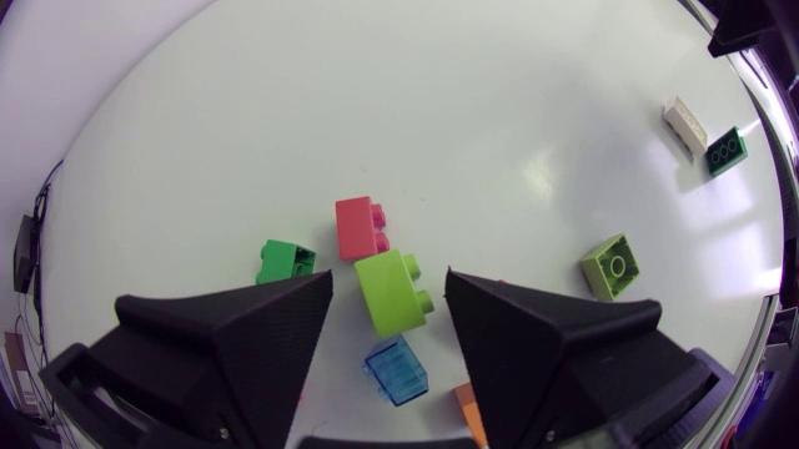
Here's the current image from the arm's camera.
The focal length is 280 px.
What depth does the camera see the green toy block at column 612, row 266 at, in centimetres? roughly 13.0 centimeters
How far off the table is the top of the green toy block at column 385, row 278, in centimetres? roughly 6.3 centimeters
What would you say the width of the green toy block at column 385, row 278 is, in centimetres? roughly 1.9 centimeters
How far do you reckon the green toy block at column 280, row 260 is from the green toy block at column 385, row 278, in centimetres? roughly 6.9 centimeters
